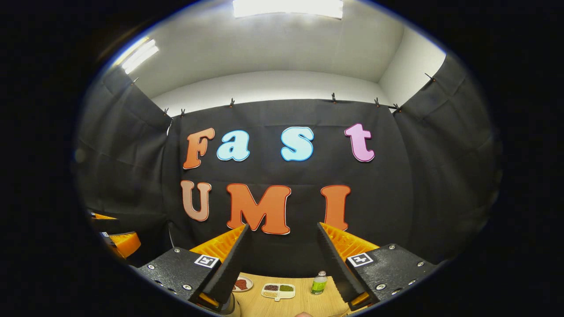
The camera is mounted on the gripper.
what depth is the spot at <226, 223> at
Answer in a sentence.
The distance from the camera to the spot at <226, 223> is 69.2 centimetres.
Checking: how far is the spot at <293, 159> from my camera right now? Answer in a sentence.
The distance from the camera to the spot at <293, 159> is 77.4 centimetres.
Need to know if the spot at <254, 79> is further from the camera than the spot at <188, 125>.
Yes
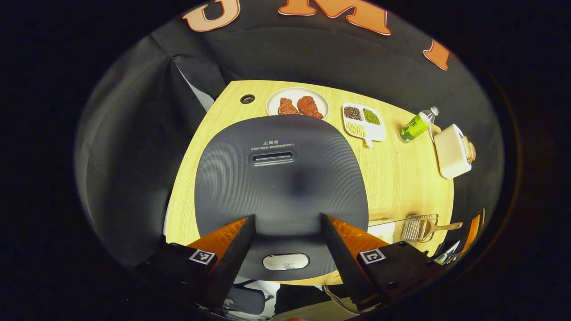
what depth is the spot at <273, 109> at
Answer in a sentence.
The distance from the camera to the spot at <273, 109> is 44.6 centimetres.
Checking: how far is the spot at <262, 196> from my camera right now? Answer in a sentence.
The distance from the camera to the spot at <262, 196> is 15.7 centimetres.
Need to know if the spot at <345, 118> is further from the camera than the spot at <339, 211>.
Yes
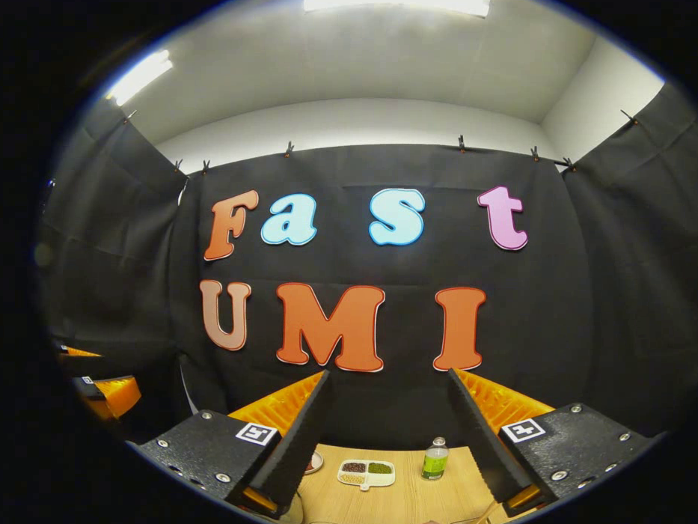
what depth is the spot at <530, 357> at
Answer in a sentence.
The distance from the camera to the spot at <530, 357> is 55.8 centimetres.
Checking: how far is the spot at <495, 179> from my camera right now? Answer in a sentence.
The distance from the camera to the spot at <495, 179> is 79.4 centimetres.
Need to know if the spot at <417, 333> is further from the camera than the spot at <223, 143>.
No
